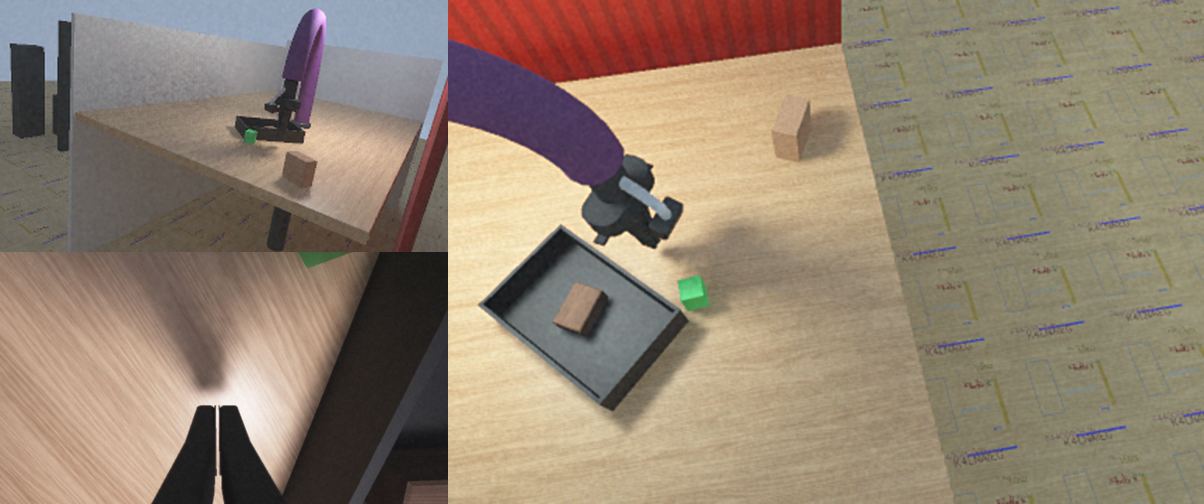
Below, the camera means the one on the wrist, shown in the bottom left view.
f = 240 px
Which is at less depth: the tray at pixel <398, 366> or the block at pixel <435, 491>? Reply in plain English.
The tray, by the look of it.
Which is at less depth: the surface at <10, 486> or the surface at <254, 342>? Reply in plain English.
The surface at <254, 342>, by the look of it.
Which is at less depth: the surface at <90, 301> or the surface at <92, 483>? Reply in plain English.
The surface at <90, 301>, by the look of it.
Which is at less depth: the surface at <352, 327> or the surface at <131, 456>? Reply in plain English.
The surface at <352, 327>, by the look of it.
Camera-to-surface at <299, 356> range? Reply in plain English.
12.8 centimetres or so.
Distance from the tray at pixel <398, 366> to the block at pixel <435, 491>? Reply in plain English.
It comes to 7.5 centimetres.
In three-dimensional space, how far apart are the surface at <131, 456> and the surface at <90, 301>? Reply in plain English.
approx 9.0 centimetres
